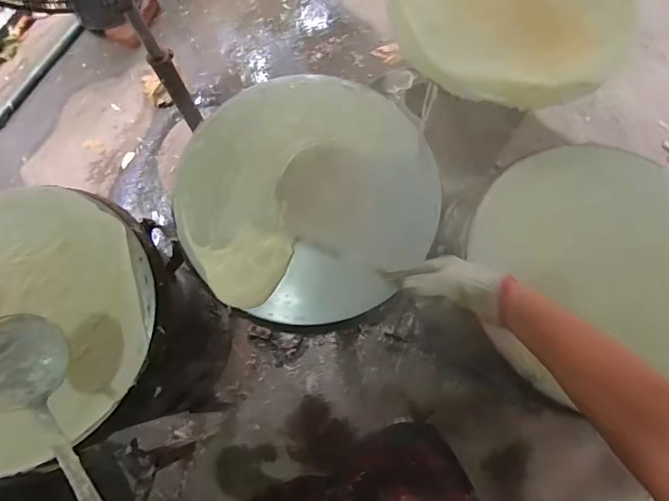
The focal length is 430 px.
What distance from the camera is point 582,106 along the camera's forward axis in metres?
1.640

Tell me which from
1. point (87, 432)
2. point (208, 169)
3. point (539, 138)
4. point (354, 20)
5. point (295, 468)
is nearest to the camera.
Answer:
point (87, 432)

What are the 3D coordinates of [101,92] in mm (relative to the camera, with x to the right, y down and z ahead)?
(-901, -612, 1656)

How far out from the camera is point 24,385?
0.467m

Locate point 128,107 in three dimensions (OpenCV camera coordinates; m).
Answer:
(-0.791, -0.548, 1.648)

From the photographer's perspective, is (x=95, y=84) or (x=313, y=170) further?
(x=95, y=84)

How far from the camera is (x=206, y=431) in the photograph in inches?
52.06

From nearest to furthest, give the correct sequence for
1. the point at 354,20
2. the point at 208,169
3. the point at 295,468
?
the point at 208,169, the point at 295,468, the point at 354,20

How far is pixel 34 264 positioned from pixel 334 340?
0.915 m

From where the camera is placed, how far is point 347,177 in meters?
0.636

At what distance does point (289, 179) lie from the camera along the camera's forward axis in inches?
24.98

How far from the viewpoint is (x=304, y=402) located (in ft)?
4.341

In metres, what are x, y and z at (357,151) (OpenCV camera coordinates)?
(0.035, -0.149, 0.648)

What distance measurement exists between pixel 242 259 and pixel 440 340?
2.258 feet

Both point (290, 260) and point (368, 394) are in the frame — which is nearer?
point (290, 260)

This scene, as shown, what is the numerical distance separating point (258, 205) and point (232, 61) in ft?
4.286

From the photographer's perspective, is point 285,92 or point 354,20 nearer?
point 285,92

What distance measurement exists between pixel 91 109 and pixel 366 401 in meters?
1.463

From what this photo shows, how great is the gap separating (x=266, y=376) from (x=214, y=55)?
1305 millimetres

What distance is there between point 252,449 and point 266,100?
3.316ft

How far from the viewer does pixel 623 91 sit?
5.584 ft

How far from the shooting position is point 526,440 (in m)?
1.335

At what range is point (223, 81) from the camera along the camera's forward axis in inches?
65.91
